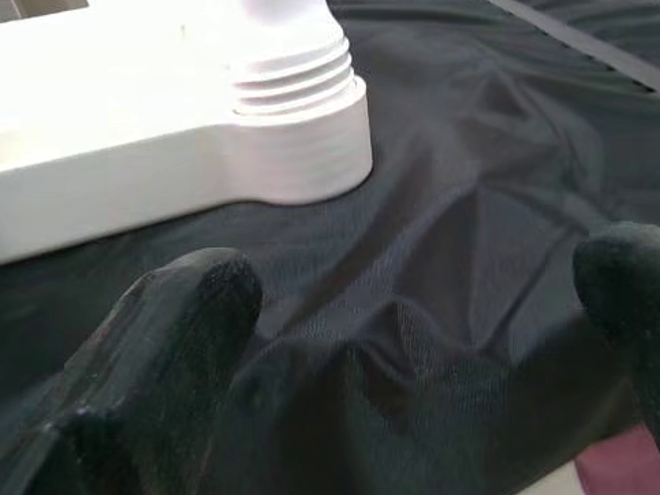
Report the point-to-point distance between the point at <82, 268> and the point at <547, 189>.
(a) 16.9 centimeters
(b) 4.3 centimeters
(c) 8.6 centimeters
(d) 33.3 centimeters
a
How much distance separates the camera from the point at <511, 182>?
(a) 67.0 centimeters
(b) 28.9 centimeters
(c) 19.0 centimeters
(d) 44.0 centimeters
c
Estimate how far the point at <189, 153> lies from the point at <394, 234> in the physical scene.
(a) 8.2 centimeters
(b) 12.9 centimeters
a
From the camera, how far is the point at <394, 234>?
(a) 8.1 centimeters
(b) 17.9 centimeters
b
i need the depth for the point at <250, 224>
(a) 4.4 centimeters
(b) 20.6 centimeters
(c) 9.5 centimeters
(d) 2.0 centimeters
b
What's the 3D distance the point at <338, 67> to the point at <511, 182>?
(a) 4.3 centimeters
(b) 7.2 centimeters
b
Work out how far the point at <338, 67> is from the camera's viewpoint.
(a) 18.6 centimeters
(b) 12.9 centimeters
a
